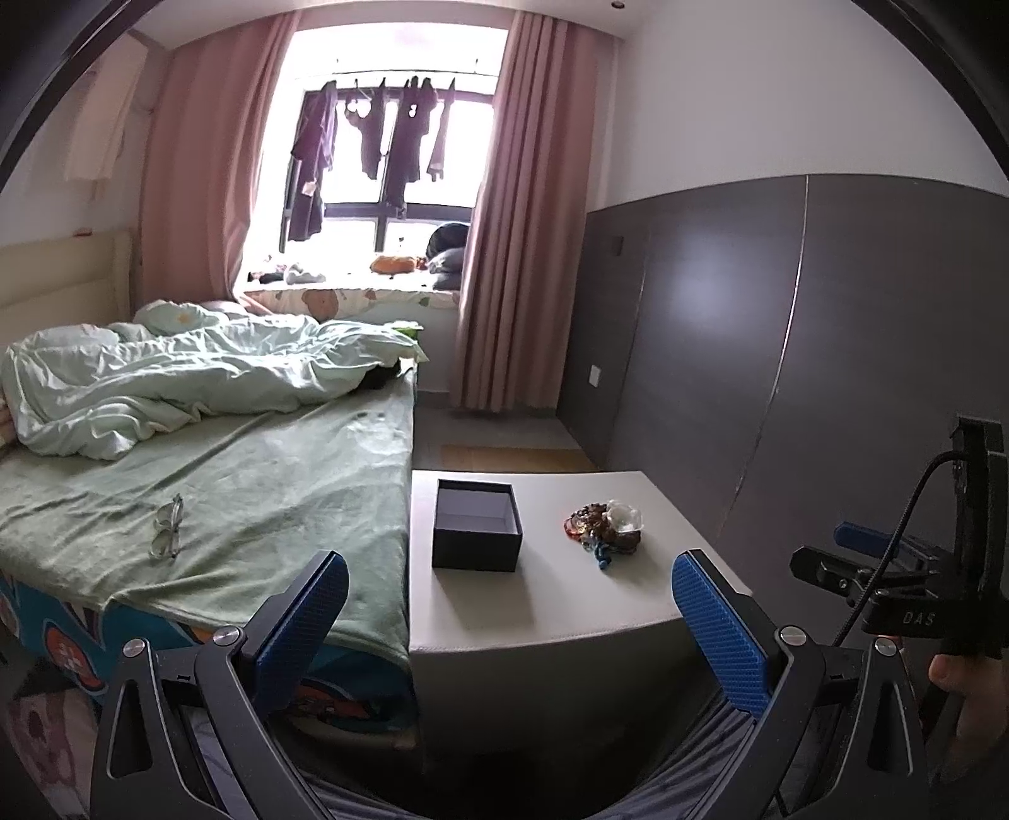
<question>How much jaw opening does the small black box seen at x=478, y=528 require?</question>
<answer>Approx. 10.3 cm</answer>
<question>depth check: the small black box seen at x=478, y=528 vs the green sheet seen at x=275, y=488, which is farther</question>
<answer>The green sheet</answer>
